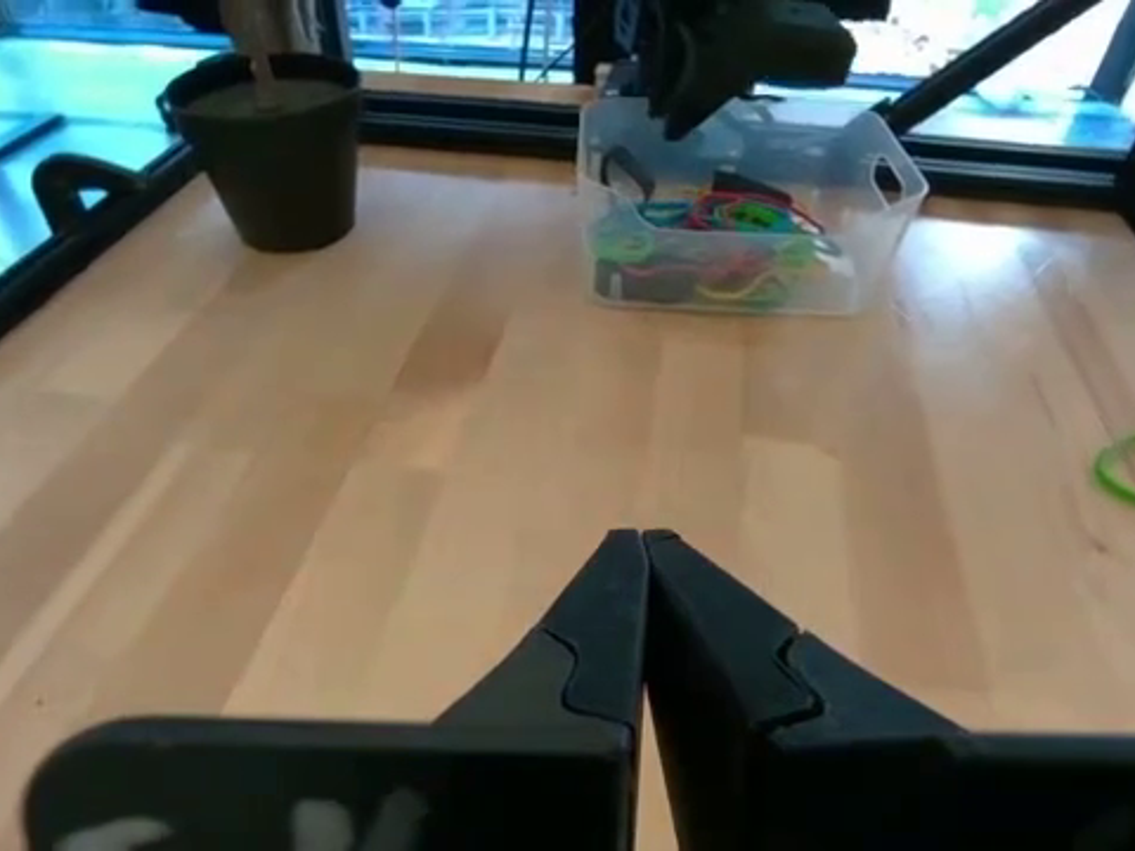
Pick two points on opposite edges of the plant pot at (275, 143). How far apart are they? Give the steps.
Real span ≈ 9.8 cm
Edges: (195, 153), (355, 153)
Span in the image = 355 - 195 = 160 px
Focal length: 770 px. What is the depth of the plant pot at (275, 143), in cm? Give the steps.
Depth = focal length × real span / span in the image = 770 × 9.8 / 160 = 47.2 cm
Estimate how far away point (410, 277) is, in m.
0.502
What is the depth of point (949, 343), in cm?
45.7
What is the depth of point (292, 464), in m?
0.377
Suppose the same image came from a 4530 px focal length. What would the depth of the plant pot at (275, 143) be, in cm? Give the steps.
Depth = focal length × real span / span in the image = 4530 × 9.8 / 160 = 277.5 cm
